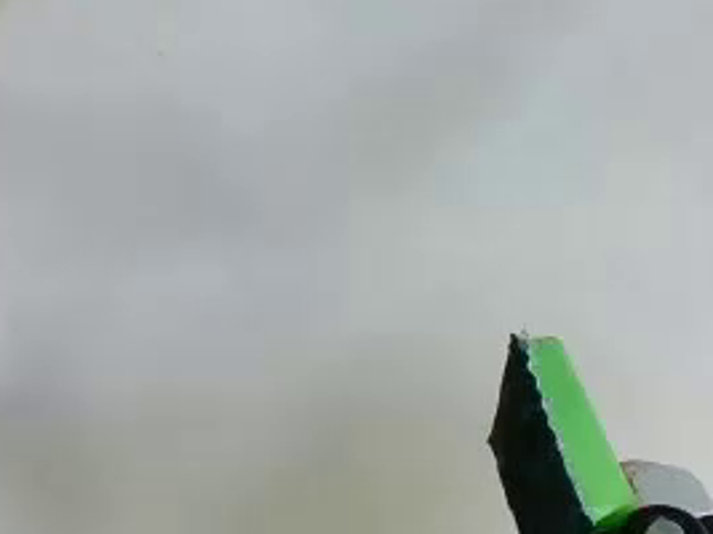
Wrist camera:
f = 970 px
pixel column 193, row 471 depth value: 240 millimetres
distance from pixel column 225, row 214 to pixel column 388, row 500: 83 millimetres
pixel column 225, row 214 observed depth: 235 millimetres
